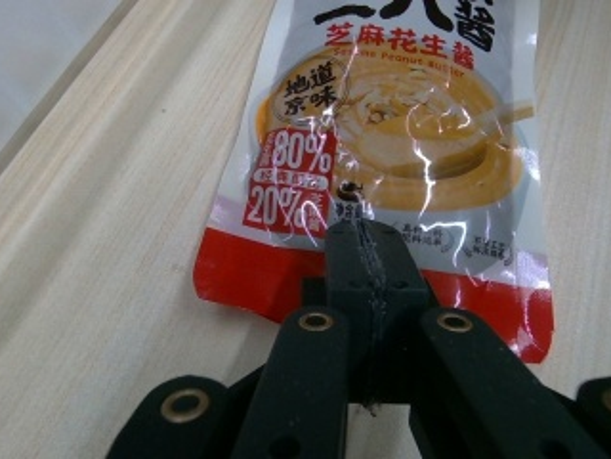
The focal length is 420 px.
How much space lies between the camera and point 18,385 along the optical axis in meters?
0.10

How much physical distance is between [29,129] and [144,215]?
46 millimetres

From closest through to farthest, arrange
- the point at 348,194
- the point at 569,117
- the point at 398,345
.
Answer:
the point at 398,345
the point at 348,194
the point at 569,117

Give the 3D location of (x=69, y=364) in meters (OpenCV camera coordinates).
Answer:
(-0.058, 0.033, 0.104)

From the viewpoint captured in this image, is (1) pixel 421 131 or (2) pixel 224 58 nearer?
(1) pixel 421 131

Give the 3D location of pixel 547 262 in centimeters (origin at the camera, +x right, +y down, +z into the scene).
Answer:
(6.8, 0.9, 11.2)

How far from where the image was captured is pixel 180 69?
14.0 centimetres

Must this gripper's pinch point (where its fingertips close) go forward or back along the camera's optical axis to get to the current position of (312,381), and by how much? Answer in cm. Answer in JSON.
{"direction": "back", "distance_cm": 5.7}

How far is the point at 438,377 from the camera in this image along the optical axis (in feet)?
0.20

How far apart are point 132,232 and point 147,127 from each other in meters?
0.04

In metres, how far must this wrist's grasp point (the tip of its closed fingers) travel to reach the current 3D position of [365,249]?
0.03

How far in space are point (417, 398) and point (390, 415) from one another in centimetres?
3.1

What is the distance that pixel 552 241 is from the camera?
0.393 ft

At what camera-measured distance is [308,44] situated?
128 millimetres

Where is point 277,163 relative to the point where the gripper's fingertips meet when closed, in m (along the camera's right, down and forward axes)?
(-0.022, -0.026, 0.001)

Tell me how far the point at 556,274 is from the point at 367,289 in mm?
75

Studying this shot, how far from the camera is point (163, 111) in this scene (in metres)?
0.13

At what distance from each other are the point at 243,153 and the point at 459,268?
0.07 m

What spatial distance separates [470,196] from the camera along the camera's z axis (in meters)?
0.11

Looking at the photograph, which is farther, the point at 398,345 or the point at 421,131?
the point at 421,131

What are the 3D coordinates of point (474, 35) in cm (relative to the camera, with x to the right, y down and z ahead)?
(5.3, -6.1, 12.8)

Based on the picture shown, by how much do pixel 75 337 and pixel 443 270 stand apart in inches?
3.68

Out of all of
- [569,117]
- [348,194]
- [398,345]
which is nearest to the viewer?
[398,345]

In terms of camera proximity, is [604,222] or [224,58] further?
[224,58]

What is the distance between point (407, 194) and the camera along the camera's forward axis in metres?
0.11

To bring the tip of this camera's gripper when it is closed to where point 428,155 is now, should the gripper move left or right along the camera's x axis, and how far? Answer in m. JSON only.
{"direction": "right", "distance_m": 0.019}

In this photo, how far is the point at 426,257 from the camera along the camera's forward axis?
0.10 metres
